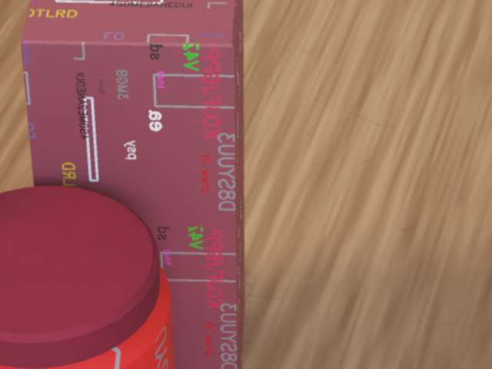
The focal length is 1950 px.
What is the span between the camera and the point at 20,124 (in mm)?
913

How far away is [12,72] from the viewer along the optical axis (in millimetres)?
946

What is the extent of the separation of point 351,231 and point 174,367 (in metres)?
0.151

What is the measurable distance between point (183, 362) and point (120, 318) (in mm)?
115

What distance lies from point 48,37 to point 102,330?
0.100 meters

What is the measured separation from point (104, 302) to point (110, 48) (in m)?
0.084

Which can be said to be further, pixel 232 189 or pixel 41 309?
pixel 232 189

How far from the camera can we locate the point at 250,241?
847 mm

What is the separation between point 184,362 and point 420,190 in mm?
190

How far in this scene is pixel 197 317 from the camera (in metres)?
0.712

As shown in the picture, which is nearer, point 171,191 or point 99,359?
point 99,359

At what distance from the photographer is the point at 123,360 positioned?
62.3 cm

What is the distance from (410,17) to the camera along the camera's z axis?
0.982 metres

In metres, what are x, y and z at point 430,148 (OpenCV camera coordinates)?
(0.085, -0.016, 0.898)

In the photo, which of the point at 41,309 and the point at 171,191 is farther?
the point at 171,191

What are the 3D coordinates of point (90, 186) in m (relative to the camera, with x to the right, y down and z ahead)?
(-0.054, 0.001, 0.675)

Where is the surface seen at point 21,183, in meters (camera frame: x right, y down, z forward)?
(-0.101, -0.001, 0.879)

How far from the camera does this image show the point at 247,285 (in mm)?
825

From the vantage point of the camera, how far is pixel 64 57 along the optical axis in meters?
0.641

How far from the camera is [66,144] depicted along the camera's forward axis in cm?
66.4

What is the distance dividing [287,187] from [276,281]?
63 mm
